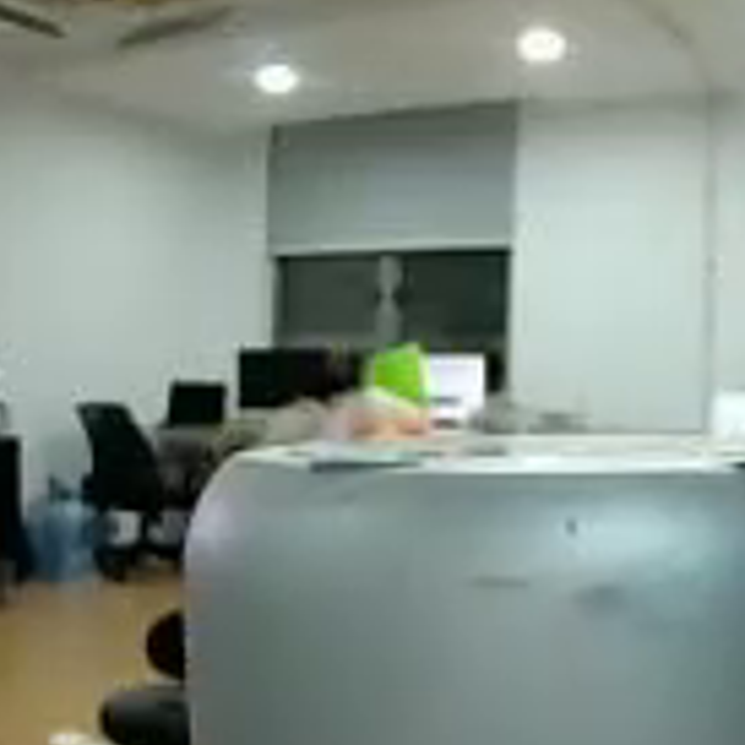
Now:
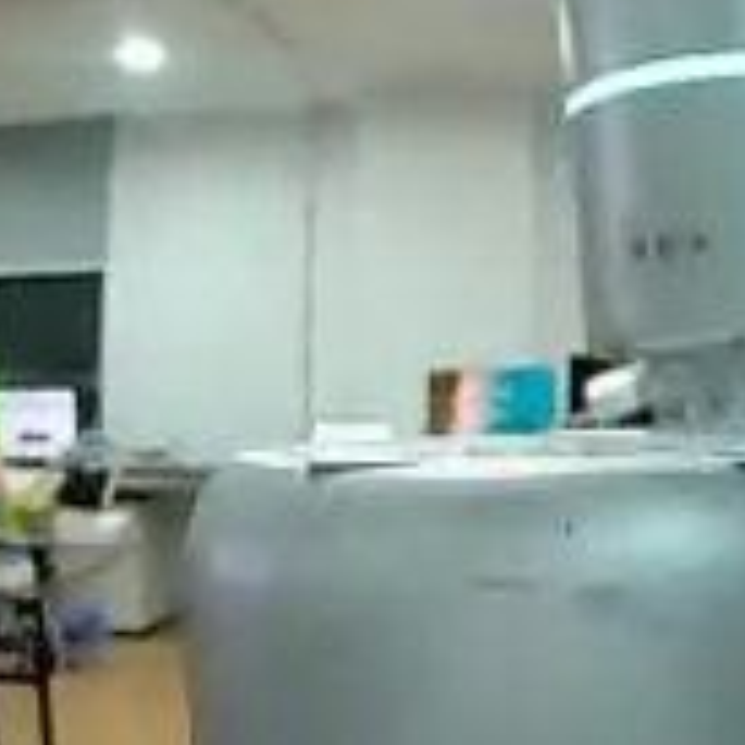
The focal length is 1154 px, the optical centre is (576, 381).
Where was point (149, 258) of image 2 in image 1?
[554, 234]
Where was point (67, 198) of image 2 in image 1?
[474, 178]
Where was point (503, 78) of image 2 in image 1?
out of view
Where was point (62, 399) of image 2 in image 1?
[471, 365]
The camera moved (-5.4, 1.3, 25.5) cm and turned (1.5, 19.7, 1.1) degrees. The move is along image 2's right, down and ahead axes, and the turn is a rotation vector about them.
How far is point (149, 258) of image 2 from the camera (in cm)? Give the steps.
Match in image 1: (554, 234)
Lens distortion: too large to triangulate
Estimated depth: about 480.3 cm
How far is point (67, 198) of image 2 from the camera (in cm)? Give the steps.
Match in image 1: (474, 178)
Lens distortion: too large to triangulate
Estimated depth: about 481.7 cm
